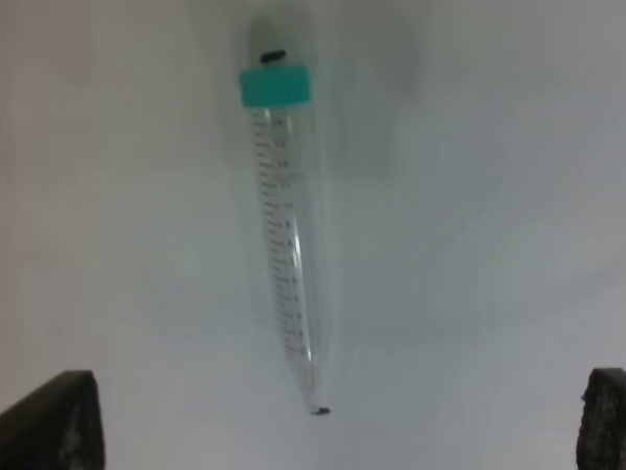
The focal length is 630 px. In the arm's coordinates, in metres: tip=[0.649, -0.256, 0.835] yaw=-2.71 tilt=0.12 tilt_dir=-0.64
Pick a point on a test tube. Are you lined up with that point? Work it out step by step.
Test tube: at (287, 241)
Where the gripper would land: (345, 258)
Offset right in the image ≈ -0.020 m
Offset up in the image ≈ 0.006 m
Image right, in the arm's axes = (cos(yaw), sin(yaw)) = (cos(-2.71), sin(-2.71)) = (-0.908, -0.418)
Image up, in the arm's axes = (-sin(yaw), cos(yaw)) = (0.418, -0.908)
Move = offset right · image right + offset up · image up = -0.020 · (-0.908, -0.418) + 0.006 · (0.418, -0.908) = (0.021, 0.003) m
Target = tip + move = (0.649, -0.256) + (0.021, 0.003) = (0.670, -0.253) m
Distance to move = √(0.021² + 0.003²) = 0.021 m
Lined up (within 0.02 m)? 0.021 ≥ 0.02, so no
